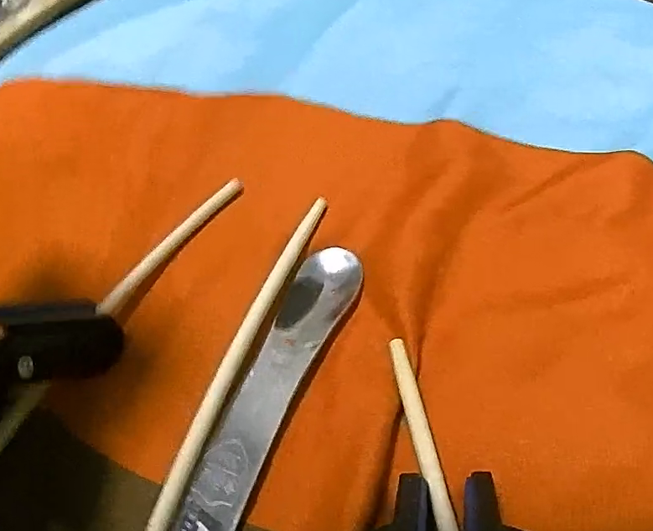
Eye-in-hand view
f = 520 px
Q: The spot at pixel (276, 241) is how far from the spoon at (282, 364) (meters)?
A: 0.048m.
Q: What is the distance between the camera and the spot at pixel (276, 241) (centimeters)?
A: 17.4cm.
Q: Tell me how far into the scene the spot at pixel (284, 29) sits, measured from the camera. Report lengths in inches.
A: 10.2in.
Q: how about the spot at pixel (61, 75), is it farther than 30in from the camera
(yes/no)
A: No.
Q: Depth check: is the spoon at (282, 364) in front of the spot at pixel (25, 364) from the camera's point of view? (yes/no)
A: No.
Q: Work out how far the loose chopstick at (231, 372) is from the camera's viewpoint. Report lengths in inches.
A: 5.5in.
